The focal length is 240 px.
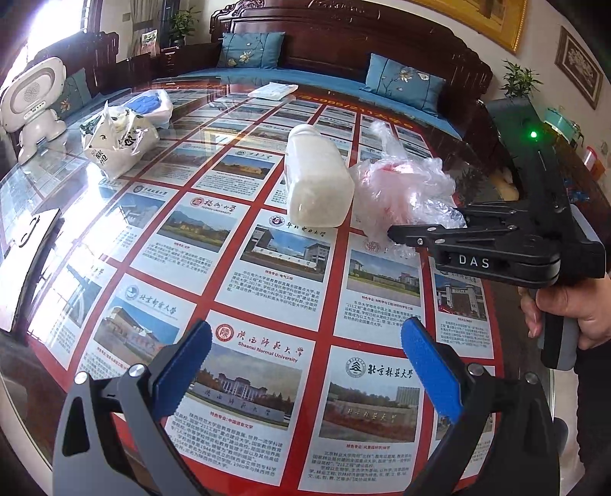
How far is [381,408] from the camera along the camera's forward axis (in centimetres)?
11.9

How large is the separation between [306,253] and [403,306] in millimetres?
87

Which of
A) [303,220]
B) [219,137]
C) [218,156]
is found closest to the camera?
[303,220]

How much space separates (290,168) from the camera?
179mm

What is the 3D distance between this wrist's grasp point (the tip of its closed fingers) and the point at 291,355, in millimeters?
28

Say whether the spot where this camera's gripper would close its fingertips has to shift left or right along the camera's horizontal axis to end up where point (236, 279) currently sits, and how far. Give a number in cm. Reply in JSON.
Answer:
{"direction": "left", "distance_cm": 4.9}

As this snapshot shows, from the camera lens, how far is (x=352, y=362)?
13.6cm

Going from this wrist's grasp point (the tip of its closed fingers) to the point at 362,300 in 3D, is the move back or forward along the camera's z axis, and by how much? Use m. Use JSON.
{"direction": "forward", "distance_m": 0.035}

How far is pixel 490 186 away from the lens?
1.272 feet

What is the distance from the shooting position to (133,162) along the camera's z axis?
0.213 metres

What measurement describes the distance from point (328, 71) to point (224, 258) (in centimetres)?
170.1

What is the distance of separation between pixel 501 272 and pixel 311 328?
123 mm

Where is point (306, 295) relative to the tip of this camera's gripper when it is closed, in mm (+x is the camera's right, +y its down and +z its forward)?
(0, -6, 31)

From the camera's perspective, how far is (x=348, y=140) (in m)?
0.344

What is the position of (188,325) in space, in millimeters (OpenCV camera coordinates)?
(-77, 46, 133)

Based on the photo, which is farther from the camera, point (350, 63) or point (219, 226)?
point (350, 63)

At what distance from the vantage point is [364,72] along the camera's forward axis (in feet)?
3.932

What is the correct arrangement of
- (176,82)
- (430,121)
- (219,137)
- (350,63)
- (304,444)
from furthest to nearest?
(350,63) → (430,121) → (176,82) → (219,137) → (304,444)

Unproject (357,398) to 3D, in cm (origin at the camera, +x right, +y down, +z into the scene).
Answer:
(3.1, 8.7, 12.2)

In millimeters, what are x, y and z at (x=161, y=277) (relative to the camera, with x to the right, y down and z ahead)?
(-108, 17, 149)

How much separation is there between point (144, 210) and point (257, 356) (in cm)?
17.5

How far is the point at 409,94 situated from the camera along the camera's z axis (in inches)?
41.93

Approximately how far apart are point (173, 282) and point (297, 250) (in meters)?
0.099

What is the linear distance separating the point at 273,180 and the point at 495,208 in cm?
21.9

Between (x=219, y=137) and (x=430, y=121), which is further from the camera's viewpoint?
(x=430, y=121)

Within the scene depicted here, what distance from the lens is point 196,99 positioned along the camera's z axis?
425 millimetres

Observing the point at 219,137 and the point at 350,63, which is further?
the point at 350,63
